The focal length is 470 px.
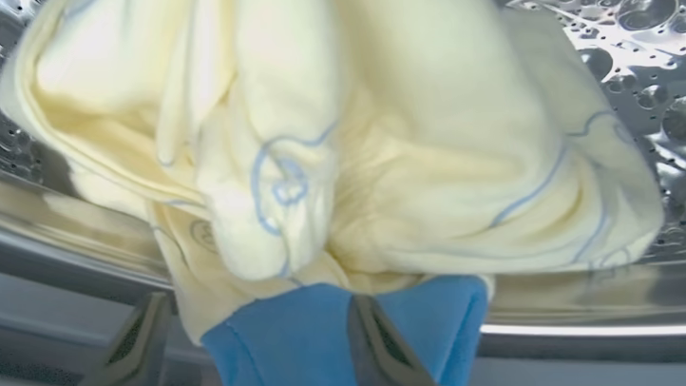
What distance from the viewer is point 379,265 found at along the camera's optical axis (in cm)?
14.9

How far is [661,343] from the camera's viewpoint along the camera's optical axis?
0.478 ft

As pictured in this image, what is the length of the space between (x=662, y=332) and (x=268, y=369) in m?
0.114

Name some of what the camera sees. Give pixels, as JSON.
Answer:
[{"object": "clothes", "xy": [316, 97]}]

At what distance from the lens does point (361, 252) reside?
0.147 meters

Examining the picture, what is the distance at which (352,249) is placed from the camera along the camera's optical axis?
0.483 feet

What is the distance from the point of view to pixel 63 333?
0.132 m

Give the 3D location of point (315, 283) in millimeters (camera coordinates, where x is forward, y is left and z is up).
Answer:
(142, 8, -28)

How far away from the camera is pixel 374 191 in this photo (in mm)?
143

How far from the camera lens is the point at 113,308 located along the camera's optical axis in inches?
5.77

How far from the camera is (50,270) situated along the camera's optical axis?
5.46 inches

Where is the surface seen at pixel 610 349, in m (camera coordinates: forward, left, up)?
(0.150, -0.080, -0.047)
